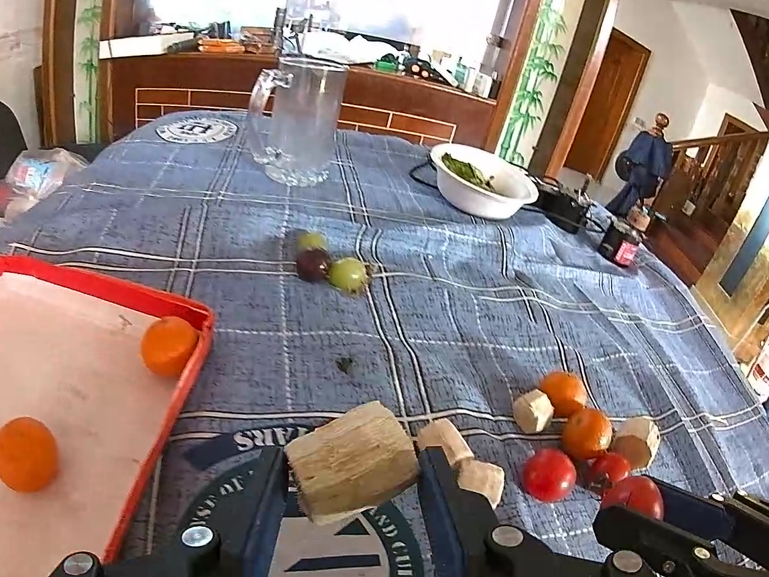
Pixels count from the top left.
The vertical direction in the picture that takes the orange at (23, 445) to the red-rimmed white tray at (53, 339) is up.
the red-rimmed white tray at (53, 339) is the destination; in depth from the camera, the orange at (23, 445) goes farther
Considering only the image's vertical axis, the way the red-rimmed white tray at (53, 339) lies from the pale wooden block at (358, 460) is up.
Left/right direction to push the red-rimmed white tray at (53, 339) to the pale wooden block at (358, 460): right.
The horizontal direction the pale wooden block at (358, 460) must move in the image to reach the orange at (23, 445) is left.
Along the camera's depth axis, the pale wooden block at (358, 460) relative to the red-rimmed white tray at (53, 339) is closer.
